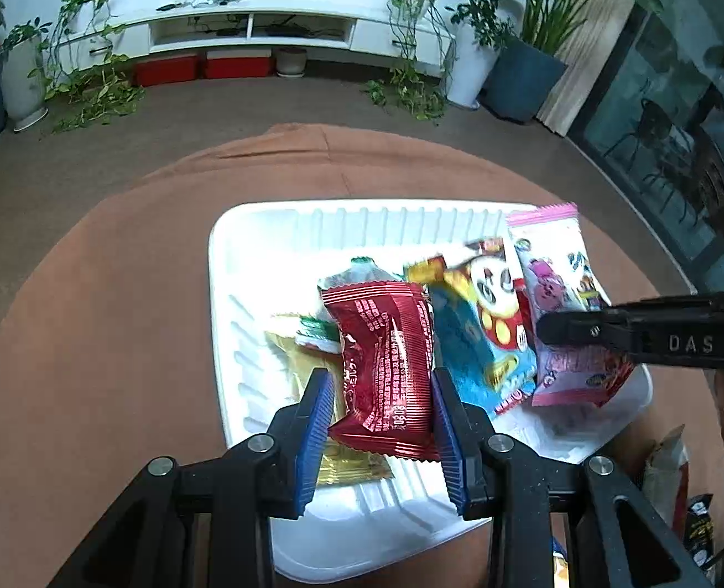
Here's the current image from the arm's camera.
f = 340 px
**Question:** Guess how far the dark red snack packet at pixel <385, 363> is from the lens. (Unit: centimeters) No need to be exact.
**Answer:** 13 centimeters.

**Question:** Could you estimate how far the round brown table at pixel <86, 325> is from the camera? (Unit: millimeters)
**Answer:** 167 millimeters.

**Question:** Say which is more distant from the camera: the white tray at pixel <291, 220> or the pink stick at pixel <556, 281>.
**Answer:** The white tray.

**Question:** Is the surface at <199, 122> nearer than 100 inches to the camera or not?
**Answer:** Yes.

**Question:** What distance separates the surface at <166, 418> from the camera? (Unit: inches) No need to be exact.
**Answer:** 6 inches.

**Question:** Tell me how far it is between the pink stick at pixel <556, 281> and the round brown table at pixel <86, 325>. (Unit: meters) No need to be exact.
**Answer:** 0.30 meters.

